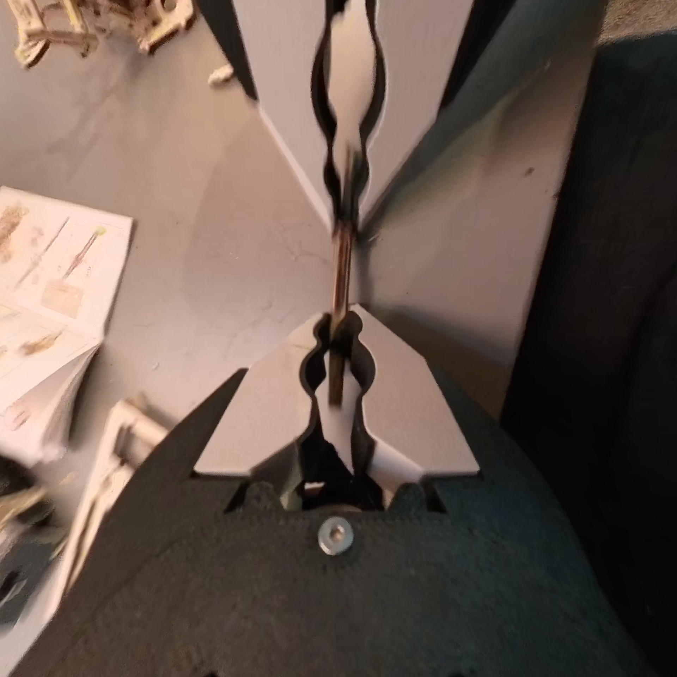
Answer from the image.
depth at the surface at (477, 371): 13.4 centimeters
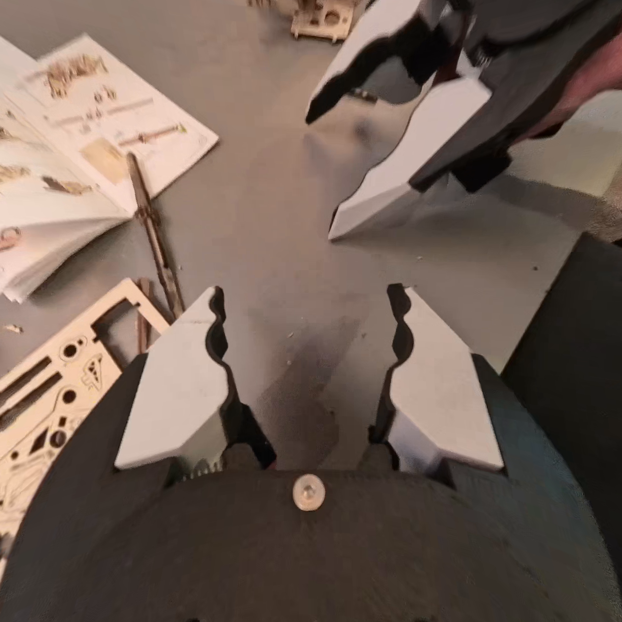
depth at the surface at (396, 385): 7.5 centimeters
